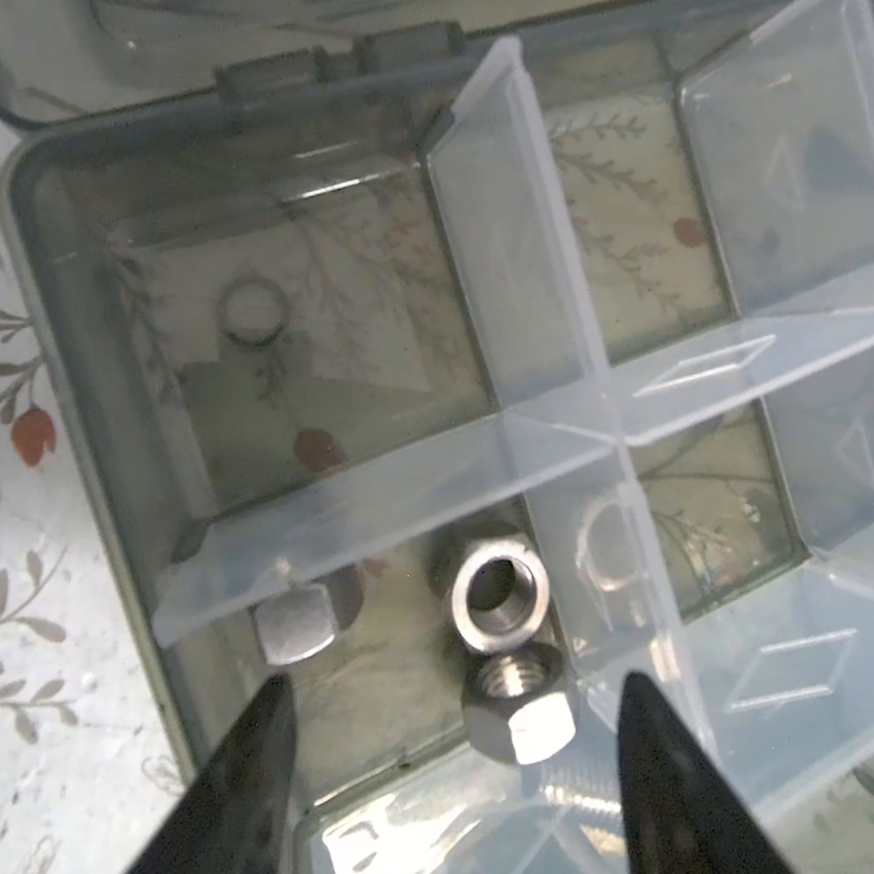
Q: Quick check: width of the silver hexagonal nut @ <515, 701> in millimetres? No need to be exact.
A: Approximately 23 mm
